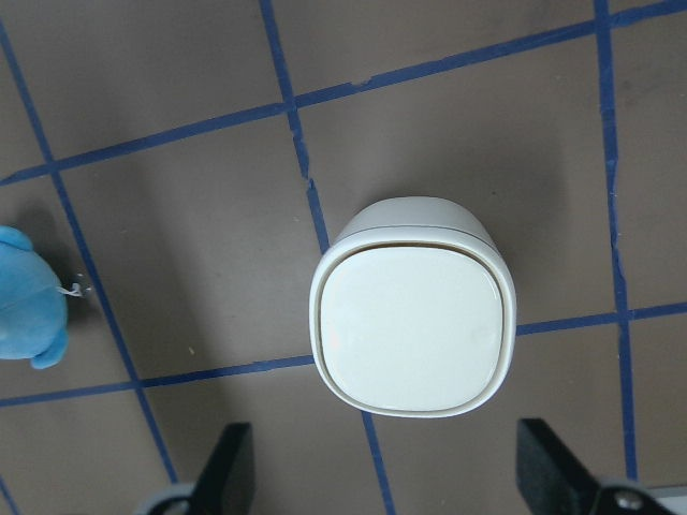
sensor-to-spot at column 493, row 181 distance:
41.1 cm.
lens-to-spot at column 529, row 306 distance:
44.1 cm.
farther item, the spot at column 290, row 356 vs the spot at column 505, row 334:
The spot at column 290, row 356.
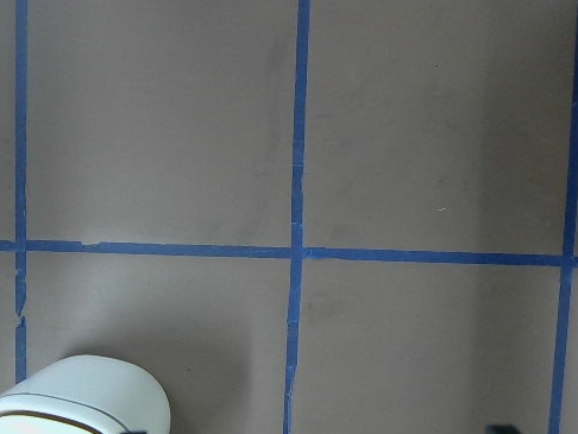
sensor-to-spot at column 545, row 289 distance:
48.5 cm.
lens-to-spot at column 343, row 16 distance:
47.3 cm.
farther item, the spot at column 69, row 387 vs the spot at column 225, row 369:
The spot at column 225, row 369.
